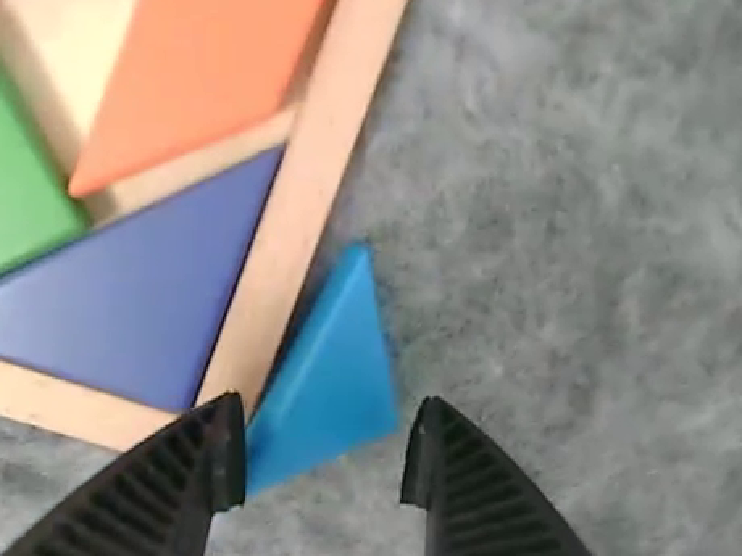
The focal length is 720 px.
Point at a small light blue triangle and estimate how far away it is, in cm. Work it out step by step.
Pixel: (325, 379)
Endpoints: (285, 358), (396, 417)
Apparent size = sqrt((396 - 285)**2 + (417 - 358)**2) = 126 px
Physical size ~ 2.2 cm
Distance from the camera = focal length * physical size / apparent size = 720 * 2.2 / 126 = 12.6 cm
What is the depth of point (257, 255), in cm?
11.9
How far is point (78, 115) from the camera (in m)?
0.12
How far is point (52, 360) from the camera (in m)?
0.12
